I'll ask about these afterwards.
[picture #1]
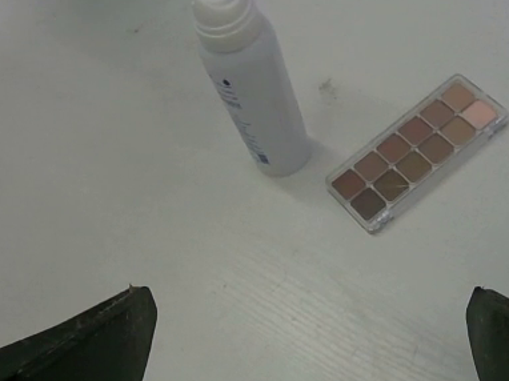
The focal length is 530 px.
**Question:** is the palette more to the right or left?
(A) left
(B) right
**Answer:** (B) right

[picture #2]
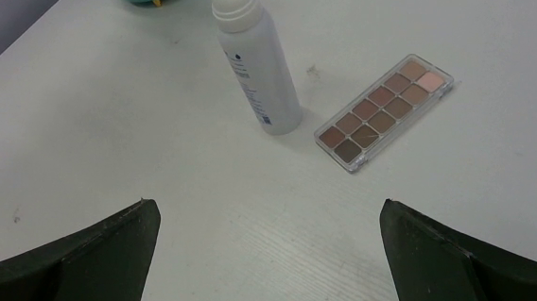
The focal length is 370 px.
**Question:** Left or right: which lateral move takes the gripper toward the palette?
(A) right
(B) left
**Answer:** (A) right

